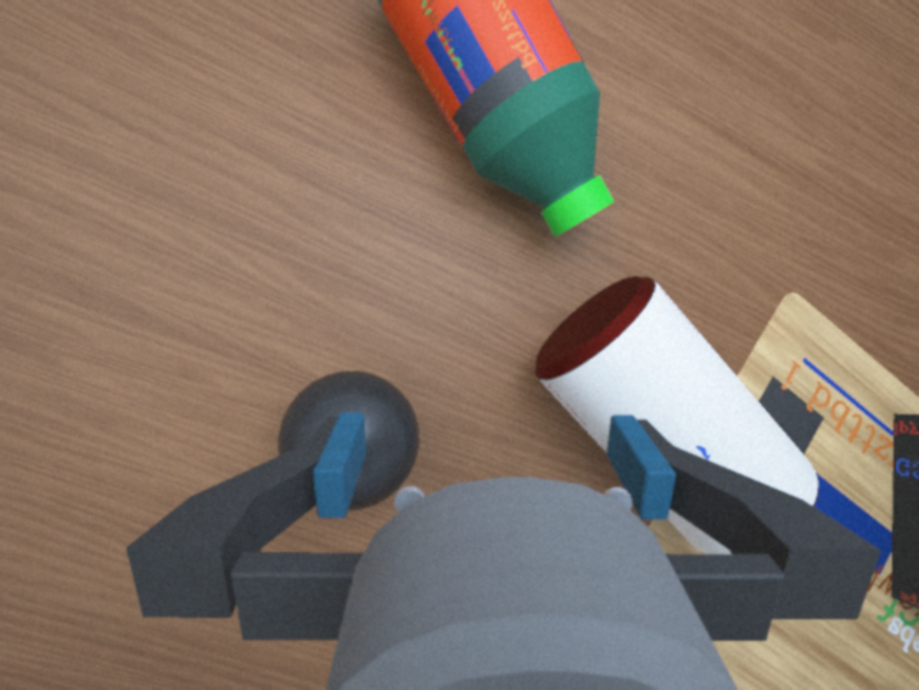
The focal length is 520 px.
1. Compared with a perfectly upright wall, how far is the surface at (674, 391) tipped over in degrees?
81
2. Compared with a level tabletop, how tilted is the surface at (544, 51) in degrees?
6
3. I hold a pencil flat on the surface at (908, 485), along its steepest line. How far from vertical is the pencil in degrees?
0
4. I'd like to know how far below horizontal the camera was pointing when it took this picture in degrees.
78
